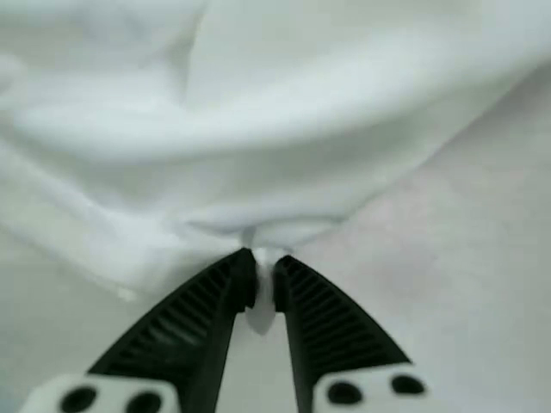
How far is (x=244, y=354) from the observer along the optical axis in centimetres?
13.4

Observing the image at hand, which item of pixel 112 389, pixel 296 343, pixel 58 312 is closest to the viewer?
pixel 112 389

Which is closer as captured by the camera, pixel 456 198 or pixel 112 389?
pixel 112 389

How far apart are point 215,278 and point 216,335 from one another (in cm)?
2.3

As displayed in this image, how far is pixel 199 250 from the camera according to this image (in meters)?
0.143

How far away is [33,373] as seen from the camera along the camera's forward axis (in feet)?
0.446

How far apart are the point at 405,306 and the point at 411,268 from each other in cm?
1.5

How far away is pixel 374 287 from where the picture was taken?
122 mm

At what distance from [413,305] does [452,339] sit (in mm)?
20

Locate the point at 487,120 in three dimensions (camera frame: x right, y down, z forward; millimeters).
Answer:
(59, -24, 108)

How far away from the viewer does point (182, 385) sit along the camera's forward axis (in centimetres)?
8.9

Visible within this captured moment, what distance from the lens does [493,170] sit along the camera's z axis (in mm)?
107

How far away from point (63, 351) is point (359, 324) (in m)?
0.099

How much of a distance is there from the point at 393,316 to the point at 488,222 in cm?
4.1

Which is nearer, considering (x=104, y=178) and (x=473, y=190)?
(x=473, y=190)

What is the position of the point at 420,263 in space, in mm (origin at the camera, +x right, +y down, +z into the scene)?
(45, 18, 119)

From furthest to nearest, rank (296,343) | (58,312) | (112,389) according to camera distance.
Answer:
(58,312), (296,343), (112,389)

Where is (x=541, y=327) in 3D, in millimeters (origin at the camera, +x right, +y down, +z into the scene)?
(89, 40, 129)

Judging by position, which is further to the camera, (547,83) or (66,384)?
(547,83)

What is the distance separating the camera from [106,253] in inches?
5.51

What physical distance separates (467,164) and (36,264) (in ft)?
0.435

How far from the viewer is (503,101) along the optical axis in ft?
0.357

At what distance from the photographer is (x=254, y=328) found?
0.132 metres
